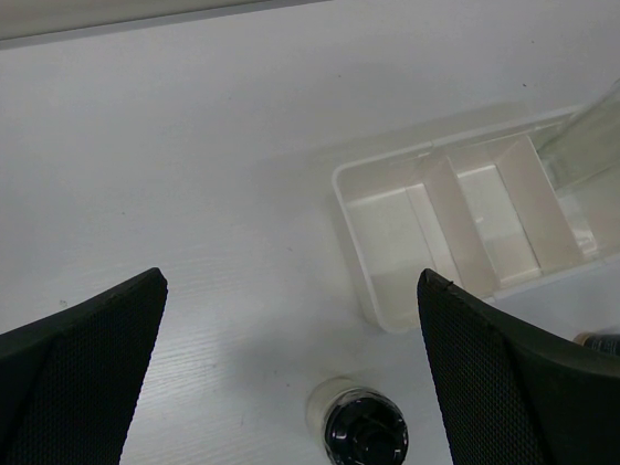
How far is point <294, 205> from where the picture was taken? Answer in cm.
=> 44.2 centimetres.
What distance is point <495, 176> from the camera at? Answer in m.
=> 0.471 metres.
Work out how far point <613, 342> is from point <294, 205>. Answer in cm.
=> 31.9 centimetres.
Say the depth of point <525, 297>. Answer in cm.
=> 44.4 centimetres.
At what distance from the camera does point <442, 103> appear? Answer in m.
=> 0.493 metres.
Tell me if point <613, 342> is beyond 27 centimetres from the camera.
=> Yes.
